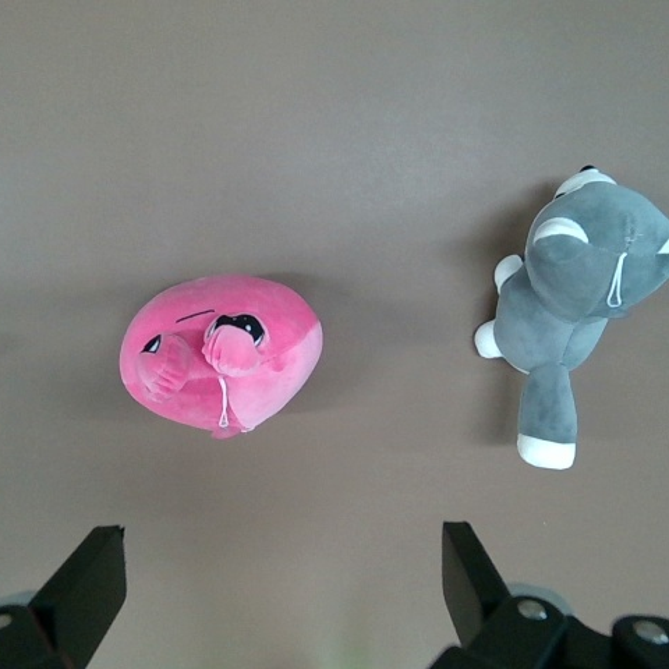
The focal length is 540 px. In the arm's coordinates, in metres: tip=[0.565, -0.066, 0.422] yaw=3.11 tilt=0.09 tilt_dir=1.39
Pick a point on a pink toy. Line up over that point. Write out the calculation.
Pink toy: at (219, 351)
Going straight down, the gripper lands at: (308, 329)
Gap right in the picture ≈ -0.063 m
Gap up in the picture ≈ 0.001 m
Picture right, in the arm's axes = (cos(yaw), sin(yaw)) = (cos(3.11), sin(3.11)) = (-1.000, 0.032)
Picture up, in the arm's axes = (-sin(yaw), cos(yaw)) = (-0.032, -1.000)
Move = gap right × picture right + gap up × picture up = -0.063 × (-1.000, 0.032) + 0.001 × (-0.032, -1.000) = (0.063, -0.003) m
Target = tip + move = (0.565, -0.066) + (0.063, -0.003) = (0.628, -0.069) m
Length of the move = √(0.063² + (-0.003)²) = 0.063 m
Already lined up (within 0.02 m)? 0.063 ≥ 0.02, so no
